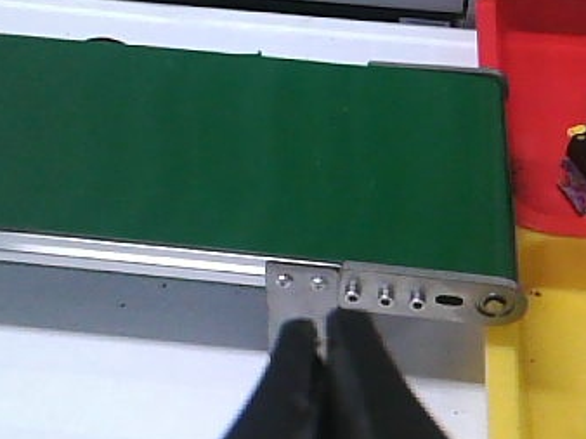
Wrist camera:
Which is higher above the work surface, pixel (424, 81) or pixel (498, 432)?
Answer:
pixel (424, 81)
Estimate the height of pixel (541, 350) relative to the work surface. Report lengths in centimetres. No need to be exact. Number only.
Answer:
0
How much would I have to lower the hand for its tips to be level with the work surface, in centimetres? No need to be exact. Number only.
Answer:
25
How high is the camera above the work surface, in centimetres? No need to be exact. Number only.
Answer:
35
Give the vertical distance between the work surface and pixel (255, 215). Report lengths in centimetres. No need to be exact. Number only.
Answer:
7
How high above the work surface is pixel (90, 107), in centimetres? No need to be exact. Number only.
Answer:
7
